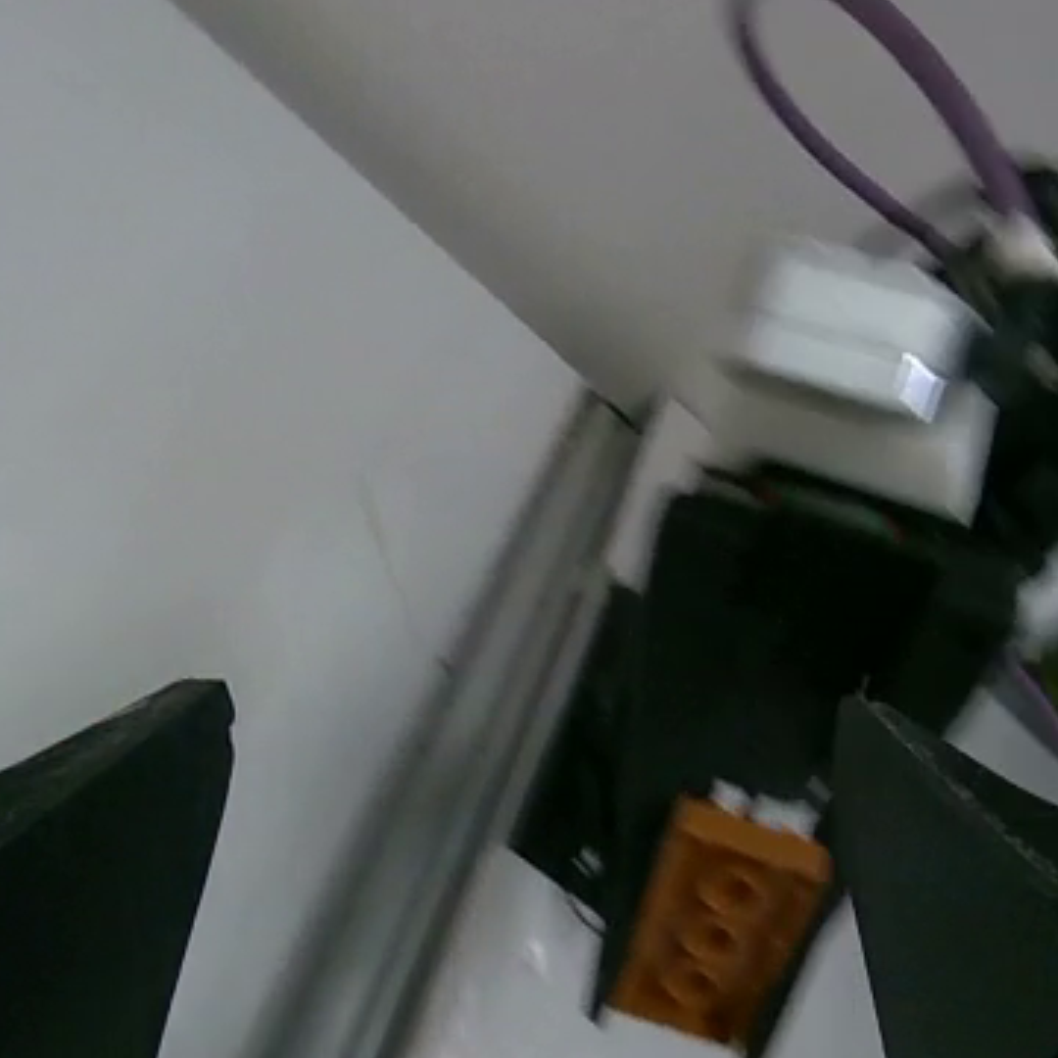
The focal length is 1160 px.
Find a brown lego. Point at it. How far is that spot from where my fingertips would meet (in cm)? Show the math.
Where the fingertips would meet: pixel (523, 716), depth: about 14.9 cm
Brown lego: pixel (736, 886), depth: about 25.5 cm
Ahead = object depth - fingertip depth = 25.5 - 14.9 = 10.6 cm
Right of the fingertips: about 4.3 cm
Down from the fingertips: about 4.9 cm
Distance = sqrt(ahead^2 + right^2 + down^2) = sqrt(10.6^2 + 4.3^2 + 4.9^2) = 12.4 cm
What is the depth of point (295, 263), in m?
0.659
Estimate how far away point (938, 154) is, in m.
0.671
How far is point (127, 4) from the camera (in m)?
0.670
